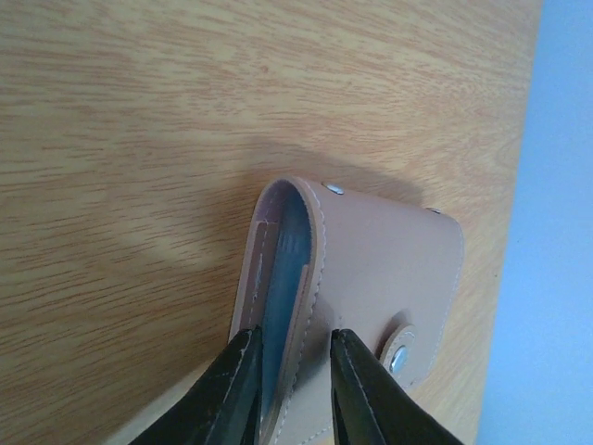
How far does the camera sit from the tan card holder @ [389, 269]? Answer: 11 cm
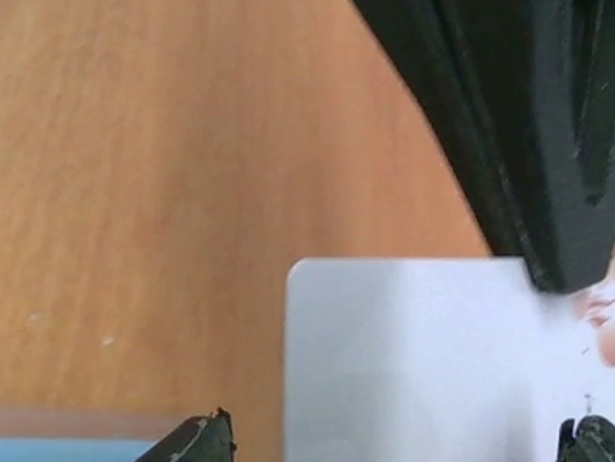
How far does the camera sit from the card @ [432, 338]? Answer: 10 cm
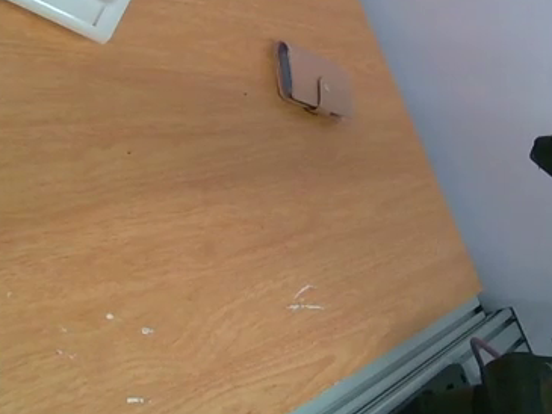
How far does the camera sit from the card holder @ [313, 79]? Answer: 67 cm
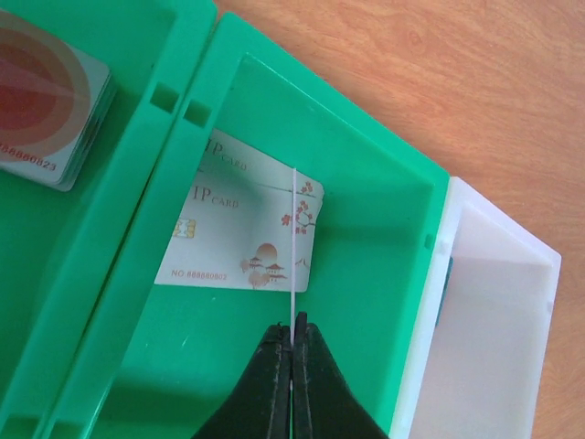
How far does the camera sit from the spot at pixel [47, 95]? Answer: 14 cm
